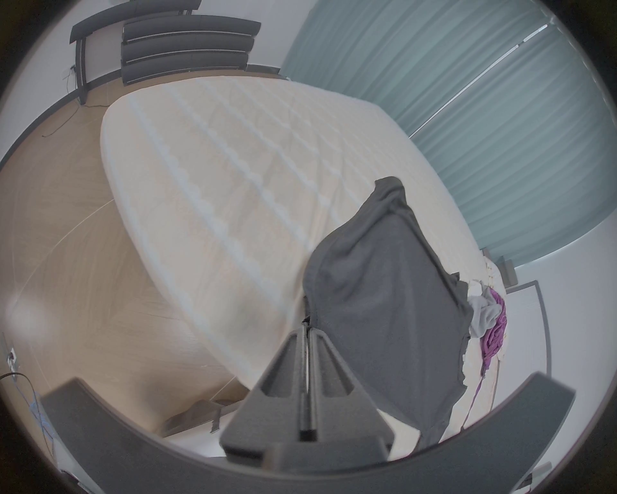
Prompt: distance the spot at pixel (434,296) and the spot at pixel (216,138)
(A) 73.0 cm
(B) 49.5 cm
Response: (B)

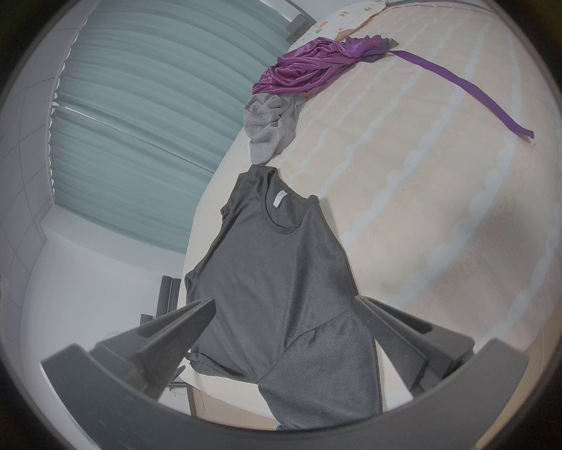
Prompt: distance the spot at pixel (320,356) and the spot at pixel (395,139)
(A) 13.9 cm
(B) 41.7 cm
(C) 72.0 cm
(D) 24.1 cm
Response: (D)

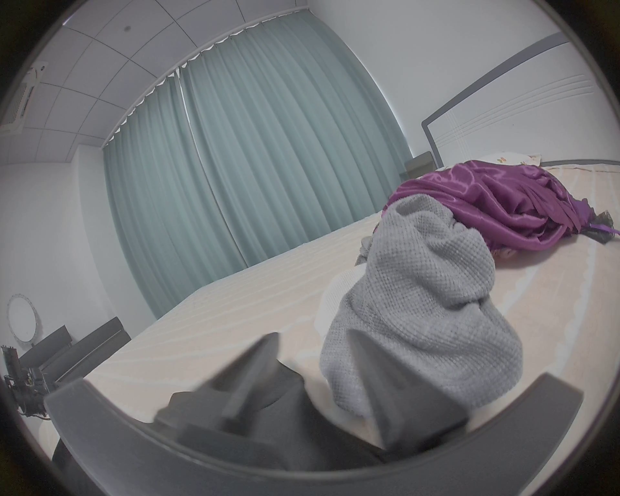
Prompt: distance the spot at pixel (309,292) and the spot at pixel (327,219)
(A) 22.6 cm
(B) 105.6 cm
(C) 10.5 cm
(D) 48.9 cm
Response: (B)

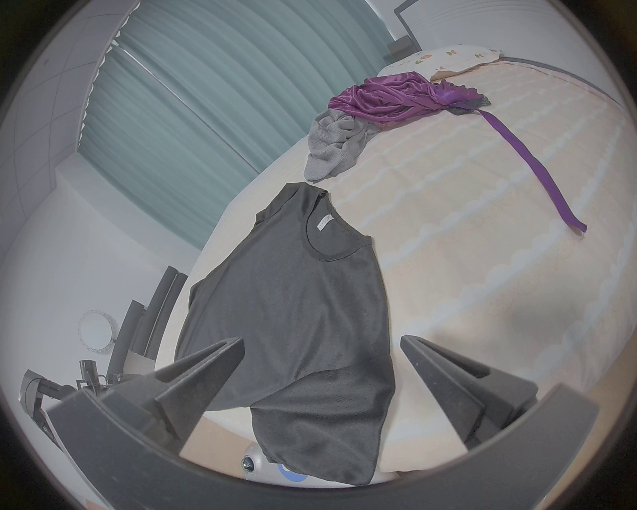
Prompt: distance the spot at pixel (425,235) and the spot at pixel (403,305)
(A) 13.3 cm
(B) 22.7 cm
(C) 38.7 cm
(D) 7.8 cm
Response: (D)

